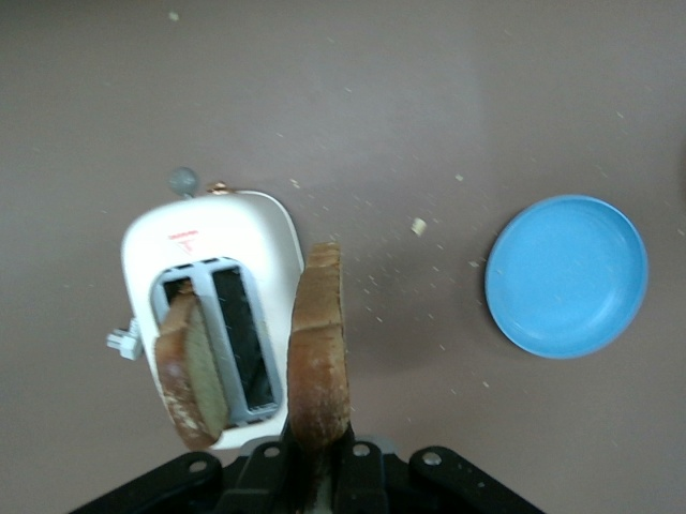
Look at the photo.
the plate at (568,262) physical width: 7.8 in.
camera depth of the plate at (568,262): 20.1 in.
